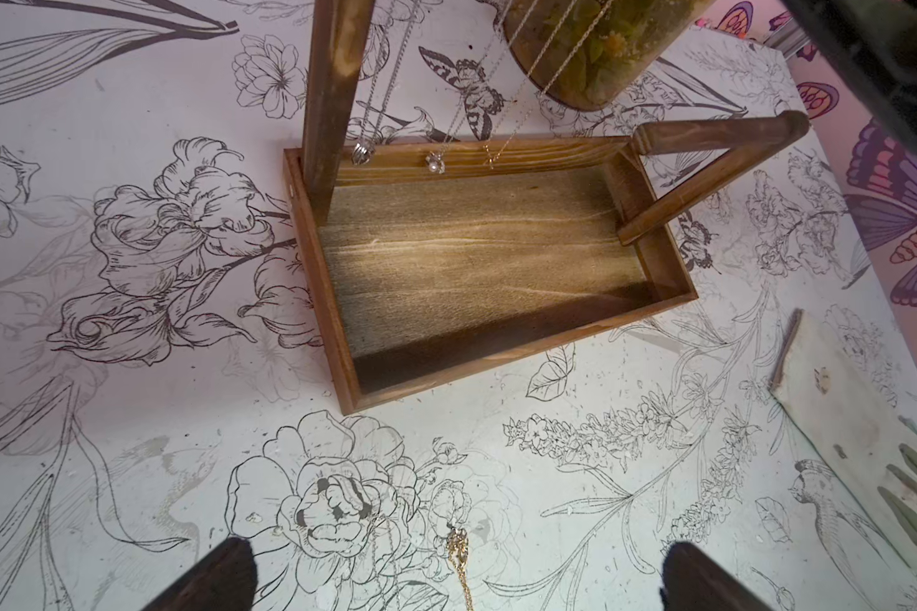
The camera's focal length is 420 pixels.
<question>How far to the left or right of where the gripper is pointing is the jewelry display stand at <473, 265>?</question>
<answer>right: 1.0 centimeters</answer>
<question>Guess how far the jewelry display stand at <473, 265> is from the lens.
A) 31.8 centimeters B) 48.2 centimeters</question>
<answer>A</answer>
